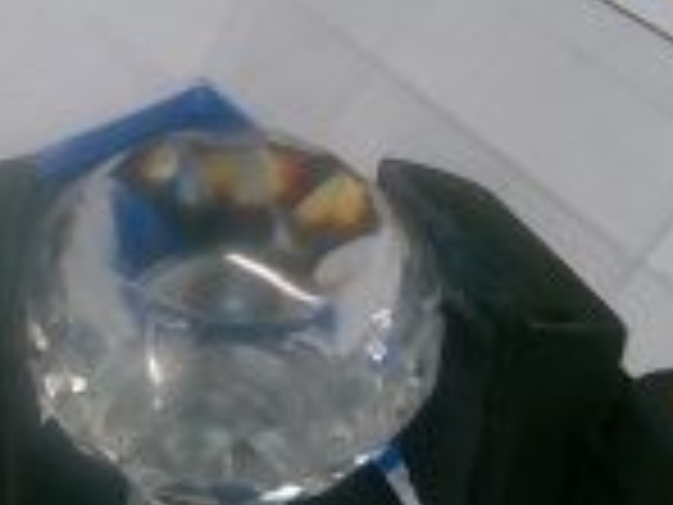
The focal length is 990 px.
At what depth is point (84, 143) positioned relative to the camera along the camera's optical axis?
0.933 feet

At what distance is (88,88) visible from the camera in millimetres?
325

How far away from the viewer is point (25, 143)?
0.302m

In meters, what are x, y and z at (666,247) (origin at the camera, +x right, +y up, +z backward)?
(0.097, 0.002, -0.329)

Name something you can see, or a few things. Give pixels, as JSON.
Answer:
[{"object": "faceted clear crystal-knobbed stamp", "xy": [234, 320]}]

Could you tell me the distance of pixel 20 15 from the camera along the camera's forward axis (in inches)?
13.59

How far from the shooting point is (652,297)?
31.2 centimetres

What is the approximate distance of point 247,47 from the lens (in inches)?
12.12

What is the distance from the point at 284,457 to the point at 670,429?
0.026 m

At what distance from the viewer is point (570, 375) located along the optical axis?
0.263 ft

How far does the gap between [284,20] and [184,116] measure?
42 millimetres

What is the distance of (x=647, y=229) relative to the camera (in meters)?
0.254

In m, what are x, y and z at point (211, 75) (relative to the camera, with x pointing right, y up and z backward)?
(-0.042, 0.059, -0.328)

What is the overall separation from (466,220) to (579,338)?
0.019 m

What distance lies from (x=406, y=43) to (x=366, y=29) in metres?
0.013
